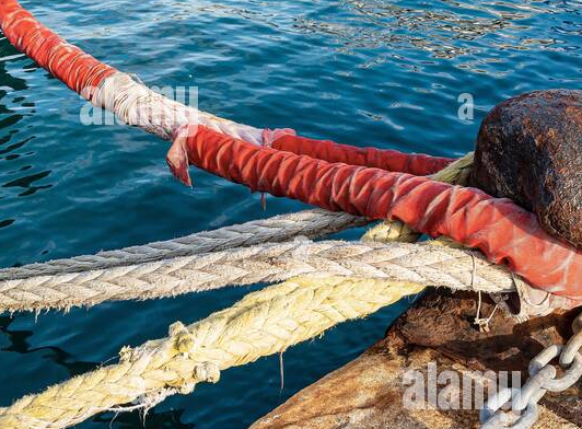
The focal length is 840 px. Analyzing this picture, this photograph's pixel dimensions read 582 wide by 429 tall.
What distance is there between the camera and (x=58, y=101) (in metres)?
8.54

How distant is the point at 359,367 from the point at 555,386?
845 mm

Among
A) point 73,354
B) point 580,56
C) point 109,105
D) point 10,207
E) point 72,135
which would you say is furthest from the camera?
point 580,56

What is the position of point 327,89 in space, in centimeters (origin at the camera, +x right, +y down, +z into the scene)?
(38, -137, 935)

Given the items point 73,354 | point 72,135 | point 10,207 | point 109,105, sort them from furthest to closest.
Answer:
point 72,135 → point 10,207 → point 73,354 → point 109,105

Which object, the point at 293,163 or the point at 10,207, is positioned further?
the point at 10,207

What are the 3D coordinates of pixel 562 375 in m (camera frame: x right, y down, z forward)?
(1.03, 0.62, 3.59)

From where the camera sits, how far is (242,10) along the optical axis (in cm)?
1136

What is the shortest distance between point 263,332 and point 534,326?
1.26 meters

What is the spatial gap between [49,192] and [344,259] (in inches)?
163

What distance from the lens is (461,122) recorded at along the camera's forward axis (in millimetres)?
8936

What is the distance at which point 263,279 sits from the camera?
351 cm

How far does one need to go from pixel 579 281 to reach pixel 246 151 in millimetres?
1451

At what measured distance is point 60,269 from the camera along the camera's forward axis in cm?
385

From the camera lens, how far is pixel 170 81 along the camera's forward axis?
9.06 meters

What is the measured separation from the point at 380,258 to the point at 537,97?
0.91 metres

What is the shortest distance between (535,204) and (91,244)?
378 centimetres

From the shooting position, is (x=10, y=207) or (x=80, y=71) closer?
(x=80, y=71)

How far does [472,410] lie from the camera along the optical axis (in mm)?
3607

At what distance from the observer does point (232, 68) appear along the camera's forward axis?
958cm

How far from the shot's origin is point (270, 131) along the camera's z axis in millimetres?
4247

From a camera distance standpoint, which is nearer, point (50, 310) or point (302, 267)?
point (302, 267)

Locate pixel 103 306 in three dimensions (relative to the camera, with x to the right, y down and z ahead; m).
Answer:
(-1.28, 0.63, 5.66)
